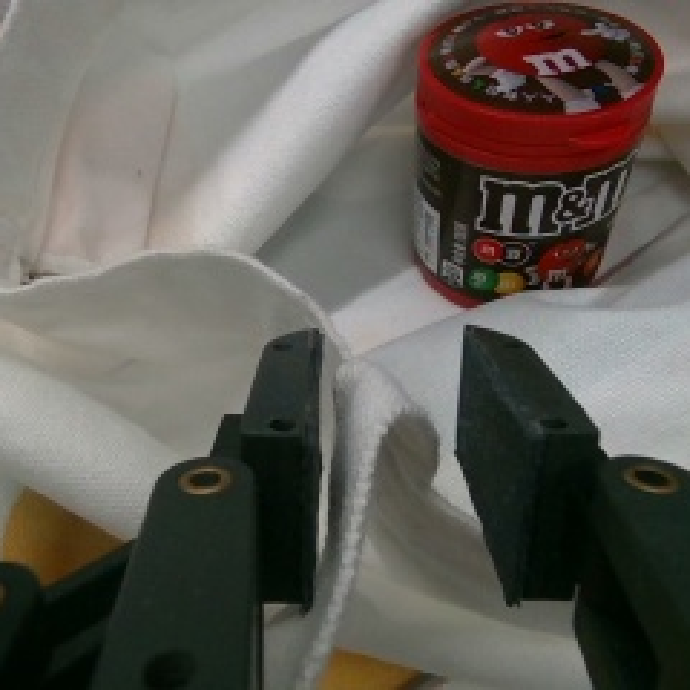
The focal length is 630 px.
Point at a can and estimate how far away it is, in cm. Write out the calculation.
Location: (530, 142)
Endpoints: (421, 155), (633, 155)
Size in the image = 633 - 421 = 212 px
Physical size ~ 5.5 cm
Depth = focal length * physical size / size in the image = 630 * 5.5 / 212 = 16.3 cm
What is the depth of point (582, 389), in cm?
12.2
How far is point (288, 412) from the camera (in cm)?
7.9
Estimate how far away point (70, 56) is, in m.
0.145
